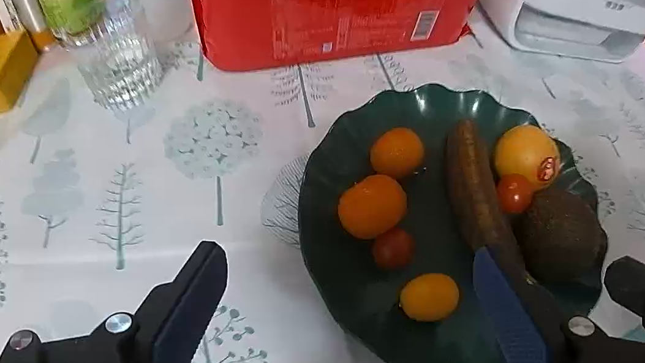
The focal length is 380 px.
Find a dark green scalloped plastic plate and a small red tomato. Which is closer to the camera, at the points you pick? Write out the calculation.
Dark green scalloped plastic plate: at (458, 349), depth ~ 20.7 cm
Small red tomato: at (394, 246), depth ~ 23.3 cm
Compare the depths: 20.7 < 23.3
Answer: dark green scalloped plastic plate
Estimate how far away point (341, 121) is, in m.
0.29
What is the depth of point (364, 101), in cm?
34.3
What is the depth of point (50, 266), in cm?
21.8
